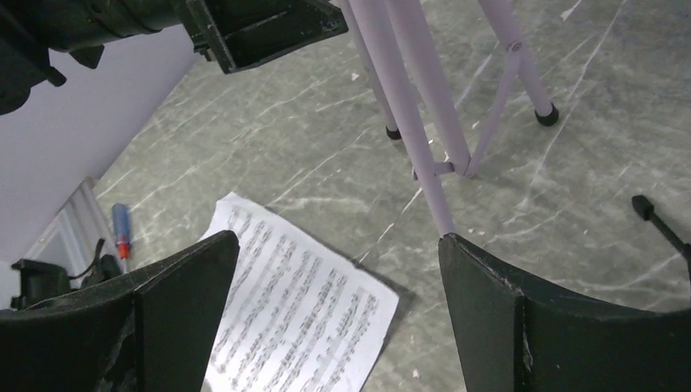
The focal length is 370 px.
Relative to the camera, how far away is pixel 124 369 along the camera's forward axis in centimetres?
7.8

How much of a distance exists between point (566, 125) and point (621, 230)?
0.366 feet

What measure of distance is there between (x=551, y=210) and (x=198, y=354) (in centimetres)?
32.5

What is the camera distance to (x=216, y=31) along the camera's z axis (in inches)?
8.67

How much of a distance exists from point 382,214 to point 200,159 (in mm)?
325

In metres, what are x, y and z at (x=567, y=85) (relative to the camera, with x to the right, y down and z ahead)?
(0.226, -0.113, 0.365)

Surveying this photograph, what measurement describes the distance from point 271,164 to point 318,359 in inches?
10.13

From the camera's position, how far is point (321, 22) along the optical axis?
0.233 meters

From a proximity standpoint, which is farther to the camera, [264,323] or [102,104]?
[102,104]

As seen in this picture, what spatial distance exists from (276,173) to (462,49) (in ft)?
0.925

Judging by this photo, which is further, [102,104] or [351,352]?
[102,104]

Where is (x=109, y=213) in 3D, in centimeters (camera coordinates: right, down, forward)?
(-40.6, 3.0, 63.1)

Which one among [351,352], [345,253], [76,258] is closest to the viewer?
[351,352]

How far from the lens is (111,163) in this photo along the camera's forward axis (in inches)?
27.85

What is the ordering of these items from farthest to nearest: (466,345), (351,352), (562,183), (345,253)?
(345,253), (351,352), (562,183), (466,345)

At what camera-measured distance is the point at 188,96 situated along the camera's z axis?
25.32 inches

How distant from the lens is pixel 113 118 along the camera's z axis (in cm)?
65.6

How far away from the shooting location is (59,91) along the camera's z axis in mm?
582

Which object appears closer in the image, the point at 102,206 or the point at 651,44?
the point at 651,44

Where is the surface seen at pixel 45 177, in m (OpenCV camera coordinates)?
(-0.528, -0.033, 0.645)

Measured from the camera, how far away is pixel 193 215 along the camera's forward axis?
0.538 meters

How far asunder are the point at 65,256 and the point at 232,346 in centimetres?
41.9

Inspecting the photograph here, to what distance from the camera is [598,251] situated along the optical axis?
12.12 inches
